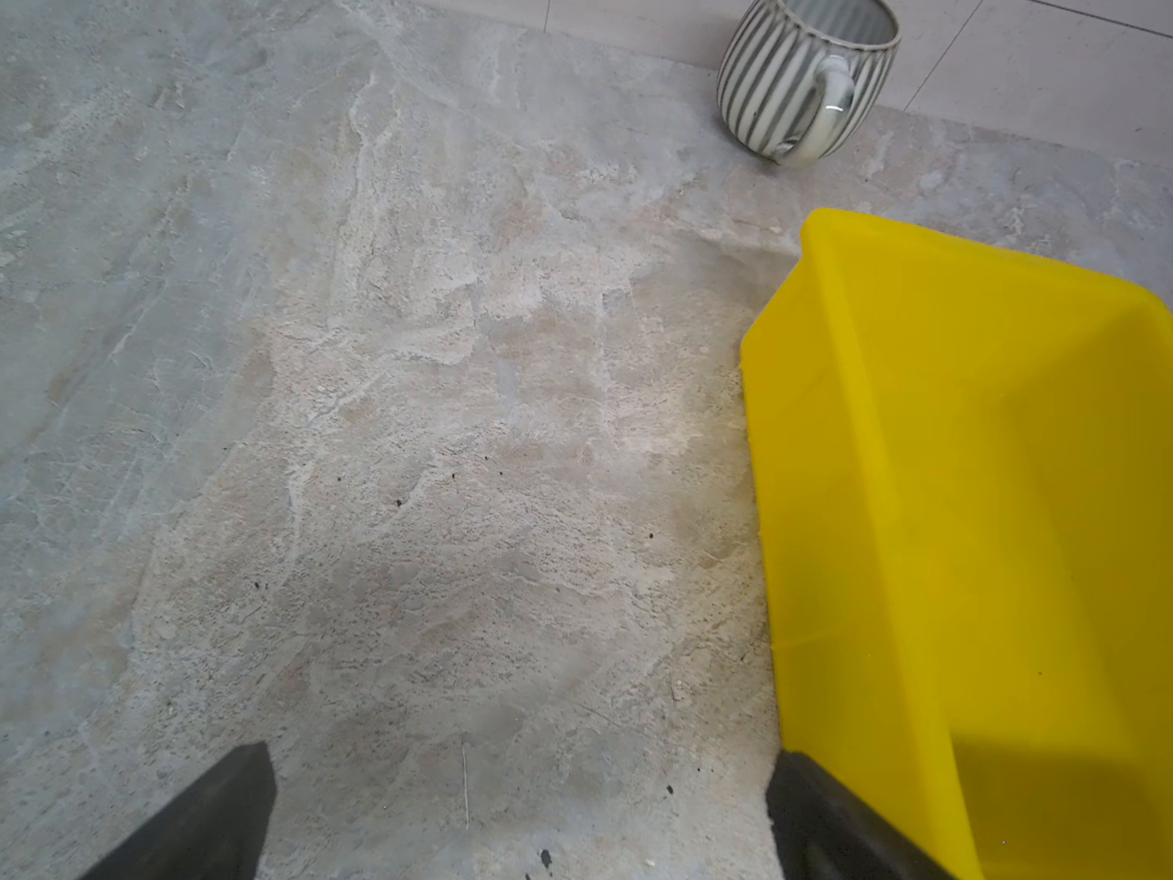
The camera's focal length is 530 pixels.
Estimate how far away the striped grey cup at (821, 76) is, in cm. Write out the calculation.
Real size ≈ 9.2 cm
Edge pixels: (735, 31), (873, 104)
Apparent size = √((873 - 735)² + (104 - 31)²) = 156 px
Depth = focal length · real size / apparent size = 530 · 9.2 / 156 = 31.3 cm
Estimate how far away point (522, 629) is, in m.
0.199
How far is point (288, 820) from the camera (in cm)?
16.2
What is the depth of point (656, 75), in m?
0.381
